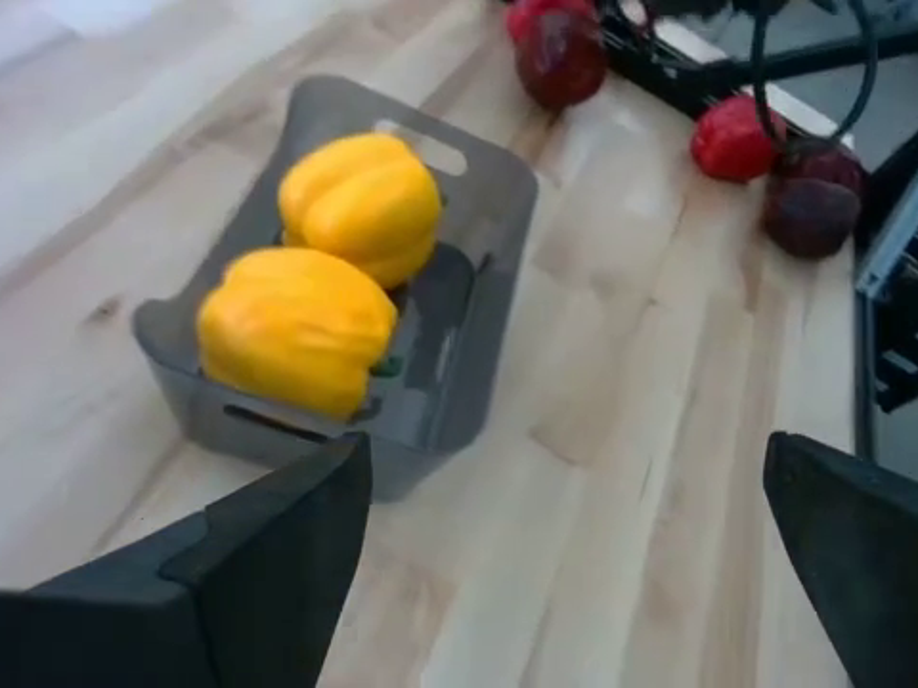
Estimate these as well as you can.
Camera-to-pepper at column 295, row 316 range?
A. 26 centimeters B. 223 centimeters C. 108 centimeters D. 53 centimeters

A. 26 centimeters

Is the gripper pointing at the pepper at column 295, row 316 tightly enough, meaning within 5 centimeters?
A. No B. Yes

A. No

